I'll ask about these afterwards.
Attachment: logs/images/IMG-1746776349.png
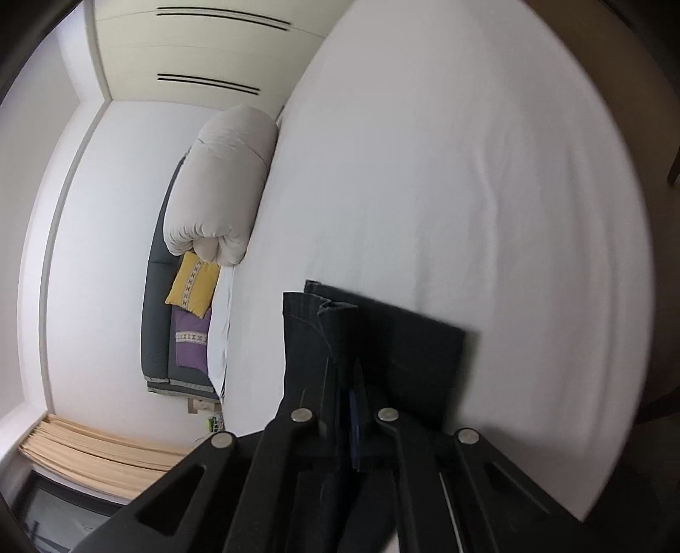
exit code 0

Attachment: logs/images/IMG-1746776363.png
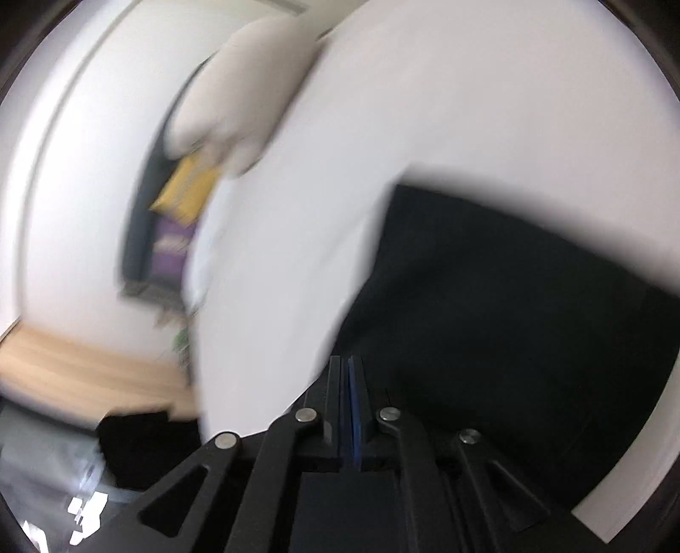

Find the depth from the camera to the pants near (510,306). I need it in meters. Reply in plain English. The pants near (510,306) lie at roughly 0.10 m from the camera.
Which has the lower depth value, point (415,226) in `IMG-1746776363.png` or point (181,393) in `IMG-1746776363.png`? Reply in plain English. In the comparison between point (415,226) in `IMG-1746776363.png` and point (181,393) in `IMG-1746776363.png`, the closer to the camera is point (415,226) in `IMG-1746776363.png`.
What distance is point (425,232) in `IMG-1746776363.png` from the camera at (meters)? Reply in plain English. The camera depth at point (425,232) in `IMG-1746776363.png` is 0.15 m.
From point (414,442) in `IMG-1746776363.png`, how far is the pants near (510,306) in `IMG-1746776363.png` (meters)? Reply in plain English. The straight-line distance between point (414,442) in `IMG-1746776363.png` and the pants near (510,306) in `IMG-1746776363.png` is 0.08 m.
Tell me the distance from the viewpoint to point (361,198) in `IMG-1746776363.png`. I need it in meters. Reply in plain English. From the lens, point (361,198) in `IMG-1746776363.png` is about 0.22 m away.
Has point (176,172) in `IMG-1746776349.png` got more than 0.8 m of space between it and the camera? Yep
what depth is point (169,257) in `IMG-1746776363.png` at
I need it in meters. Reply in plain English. The camera is separated from point (169,257) in `IMG-1746776363.png` by 1.27 m.
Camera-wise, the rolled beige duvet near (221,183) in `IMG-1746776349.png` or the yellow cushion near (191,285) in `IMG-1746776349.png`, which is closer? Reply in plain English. For the rolled beige duvet near (221,183) in `IMG-1746776349.png` versus the yellow cushion near (191,285) in `IMG-1746776349.png`, closer to the camera is the rolled beige duvet.
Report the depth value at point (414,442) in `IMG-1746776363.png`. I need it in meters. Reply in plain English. Point (414,442) in `IMG-1746776363.png` appears at a camera distance of 0.06 m.
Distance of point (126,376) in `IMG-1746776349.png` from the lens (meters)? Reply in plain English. Looking through the camera, point (126,376) in `IMG-1746776349.png` is about 1.48 m away.
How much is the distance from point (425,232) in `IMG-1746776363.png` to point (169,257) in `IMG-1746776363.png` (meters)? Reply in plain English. Straight-line distance, point (425,232) in `IMG-1746776363.png` to point (169,257) in `IMG-1746776363.png`: 1.53 m.
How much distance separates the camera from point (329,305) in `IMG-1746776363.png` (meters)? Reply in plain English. Measured from the camera, point (329,305) in `IMG-1746776363.png` is 0.24 m away.
